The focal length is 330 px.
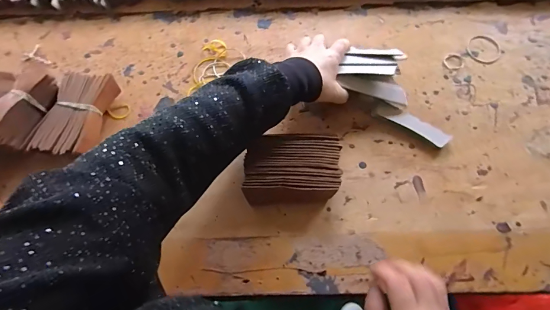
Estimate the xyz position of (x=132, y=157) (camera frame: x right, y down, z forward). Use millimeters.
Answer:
(-121, 2, 282)

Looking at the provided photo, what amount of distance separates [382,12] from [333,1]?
8.6 cm

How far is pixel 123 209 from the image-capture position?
0.253 meters

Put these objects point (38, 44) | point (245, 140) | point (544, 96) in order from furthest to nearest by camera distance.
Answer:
point (38, 44) → point (544, 96) → point (245, 140)

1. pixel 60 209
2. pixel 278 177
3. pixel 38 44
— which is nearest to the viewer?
pixel 60 209

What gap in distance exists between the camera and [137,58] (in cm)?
54.2

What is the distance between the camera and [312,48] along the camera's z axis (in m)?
0.470

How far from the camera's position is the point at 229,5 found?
1.916 feet

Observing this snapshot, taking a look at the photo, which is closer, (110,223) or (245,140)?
(110,223)

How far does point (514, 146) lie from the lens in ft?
1.543

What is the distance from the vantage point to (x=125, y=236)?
25.1 centimetres

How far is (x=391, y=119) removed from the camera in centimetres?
48.4

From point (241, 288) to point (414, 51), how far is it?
0.442 metres

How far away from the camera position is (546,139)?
18.55 inches

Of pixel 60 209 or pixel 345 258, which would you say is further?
pixel 345 258

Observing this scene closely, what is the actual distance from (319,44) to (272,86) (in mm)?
153

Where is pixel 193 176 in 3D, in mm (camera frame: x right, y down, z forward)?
(-81, 21, 329)

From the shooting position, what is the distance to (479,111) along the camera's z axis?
1.618 feet

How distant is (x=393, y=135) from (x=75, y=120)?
1.480 feet

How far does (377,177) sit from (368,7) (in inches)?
12.14

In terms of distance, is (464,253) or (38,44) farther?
(38,44)

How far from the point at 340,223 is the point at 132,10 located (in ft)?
1.649

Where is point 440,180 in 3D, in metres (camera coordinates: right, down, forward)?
(0.225, 0.034, 0.451)
